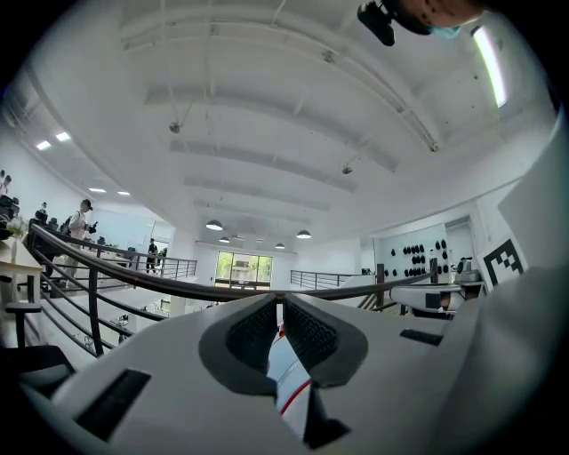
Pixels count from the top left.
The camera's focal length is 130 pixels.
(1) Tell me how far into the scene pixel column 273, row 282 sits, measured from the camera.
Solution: 6428 millimetres
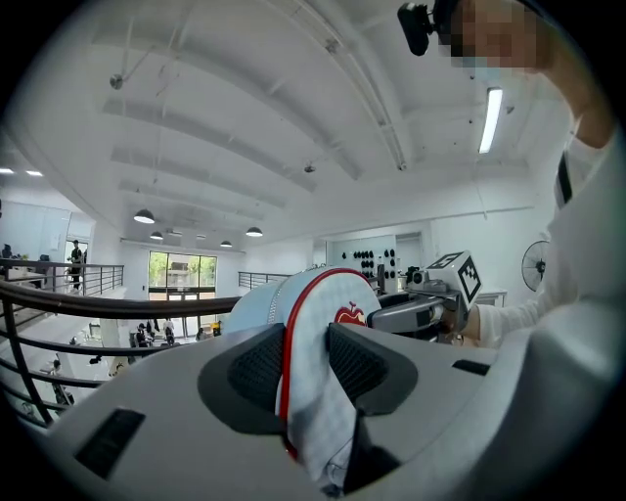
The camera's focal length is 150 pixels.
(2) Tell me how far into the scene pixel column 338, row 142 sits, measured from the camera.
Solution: 2375 millimetres
